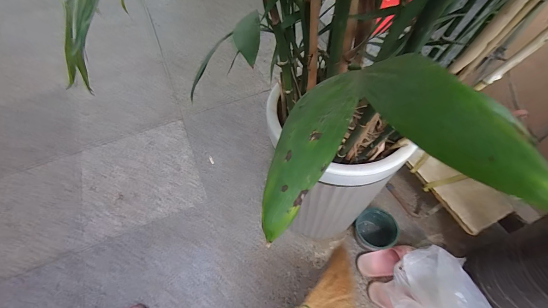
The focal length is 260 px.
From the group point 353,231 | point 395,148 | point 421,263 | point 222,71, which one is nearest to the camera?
point 395,148

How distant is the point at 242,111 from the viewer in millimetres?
1379

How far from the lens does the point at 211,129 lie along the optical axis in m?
1.326

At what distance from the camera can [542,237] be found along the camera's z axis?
2.084ft

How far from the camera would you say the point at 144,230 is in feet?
3.459

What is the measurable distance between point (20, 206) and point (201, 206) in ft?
2.529

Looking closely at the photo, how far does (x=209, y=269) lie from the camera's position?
3.180 ft

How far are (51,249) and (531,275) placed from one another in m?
1.533

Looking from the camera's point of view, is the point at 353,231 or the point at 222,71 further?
the point at 222,71

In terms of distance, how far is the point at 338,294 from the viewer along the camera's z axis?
760 millimetres

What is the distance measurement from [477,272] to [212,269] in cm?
86.9

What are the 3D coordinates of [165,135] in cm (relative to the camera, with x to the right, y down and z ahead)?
(-53.6, -9.0, 131.0)

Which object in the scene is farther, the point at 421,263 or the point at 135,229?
the point at 135,229

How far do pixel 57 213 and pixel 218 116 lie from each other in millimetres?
801

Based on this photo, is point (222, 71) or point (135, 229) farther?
point (222, 71)

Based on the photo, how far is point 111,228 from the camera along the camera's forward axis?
106.1 centimetres

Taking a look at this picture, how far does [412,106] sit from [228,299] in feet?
3.121

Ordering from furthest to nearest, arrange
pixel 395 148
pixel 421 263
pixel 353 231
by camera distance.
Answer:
pixel 353 231 > pixel 421 263 > pixel 395 148

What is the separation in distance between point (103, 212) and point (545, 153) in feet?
5.168

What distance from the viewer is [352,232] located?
1026mm

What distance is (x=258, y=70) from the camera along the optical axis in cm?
155.3

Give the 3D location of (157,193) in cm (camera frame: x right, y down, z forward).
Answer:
(-50.5, 17.4, 115.1)

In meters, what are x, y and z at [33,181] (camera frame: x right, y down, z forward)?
(-1.079, 0.125, 1.188)
